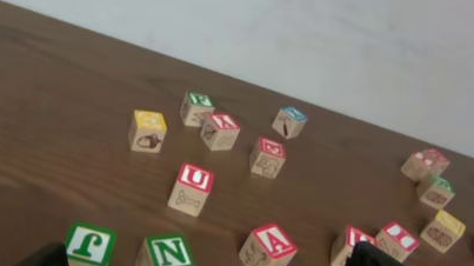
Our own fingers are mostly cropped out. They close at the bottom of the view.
Is the gripper more to the left than the green-lettered cube at (x=91, y=240) is?
(1) No (2) Yes
1
Depth to the green-lettered cube at (x=91, y=240), please.
(1) 252 mm (2) 118 mm
1
